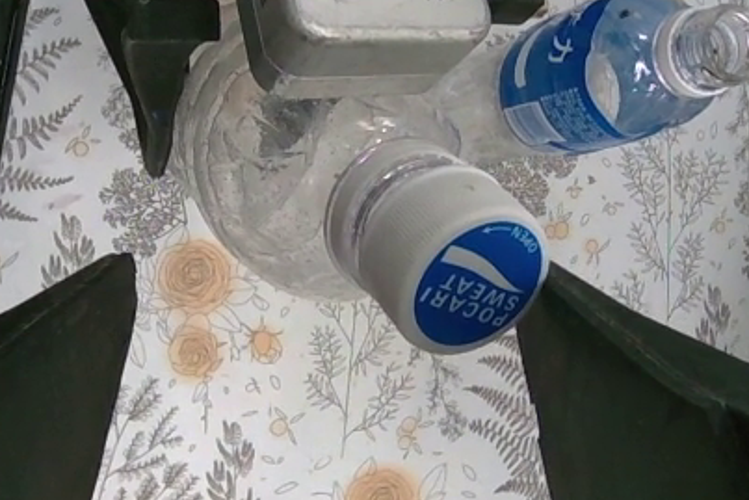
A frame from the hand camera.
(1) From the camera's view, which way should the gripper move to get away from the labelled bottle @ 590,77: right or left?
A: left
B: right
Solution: A: left
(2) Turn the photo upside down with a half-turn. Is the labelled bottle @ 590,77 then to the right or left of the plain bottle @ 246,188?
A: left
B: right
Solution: A: left
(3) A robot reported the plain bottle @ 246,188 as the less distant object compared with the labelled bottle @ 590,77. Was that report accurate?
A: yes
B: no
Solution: A: yes
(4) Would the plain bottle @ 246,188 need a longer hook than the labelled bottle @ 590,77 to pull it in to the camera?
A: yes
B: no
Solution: B: no
